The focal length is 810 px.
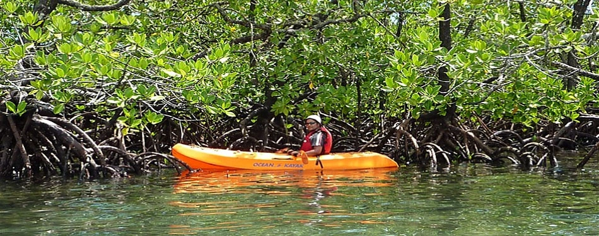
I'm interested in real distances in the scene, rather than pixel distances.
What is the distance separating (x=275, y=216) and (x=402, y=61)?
2329 millimetres

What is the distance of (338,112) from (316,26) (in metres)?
2.81

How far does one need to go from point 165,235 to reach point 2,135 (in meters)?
5.10

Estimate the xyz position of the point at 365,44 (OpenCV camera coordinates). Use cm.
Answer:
(81, -90, 998)

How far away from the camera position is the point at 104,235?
16.2 ft

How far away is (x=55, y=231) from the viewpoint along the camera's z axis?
5.11 m

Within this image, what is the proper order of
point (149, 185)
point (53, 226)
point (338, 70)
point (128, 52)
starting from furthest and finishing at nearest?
point (338, 70)
point (149, 185)
point (128, 52)
point (53, 226)

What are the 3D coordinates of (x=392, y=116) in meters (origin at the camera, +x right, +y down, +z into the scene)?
(1.34, -0.03, 11.60)

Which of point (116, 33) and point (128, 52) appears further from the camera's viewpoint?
point (116, 33)

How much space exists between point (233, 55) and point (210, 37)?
27.9 inches

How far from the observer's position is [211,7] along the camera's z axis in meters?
9.94

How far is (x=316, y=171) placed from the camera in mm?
10430

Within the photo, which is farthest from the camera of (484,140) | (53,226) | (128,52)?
(484,140)

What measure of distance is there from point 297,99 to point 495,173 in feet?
10.3

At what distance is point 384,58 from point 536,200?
382cm

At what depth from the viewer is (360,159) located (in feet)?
35.2

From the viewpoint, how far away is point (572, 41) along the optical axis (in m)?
6.17

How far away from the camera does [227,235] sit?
190 inches

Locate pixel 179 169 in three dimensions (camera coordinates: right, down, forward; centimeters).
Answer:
(-146, 63, 979)

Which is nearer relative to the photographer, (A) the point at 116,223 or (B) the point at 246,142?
(A) the point at 116,223

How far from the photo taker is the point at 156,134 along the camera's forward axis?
1220 centimetres

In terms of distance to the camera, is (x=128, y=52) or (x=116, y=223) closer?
(x=116, y=223)

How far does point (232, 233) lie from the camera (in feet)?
16.2
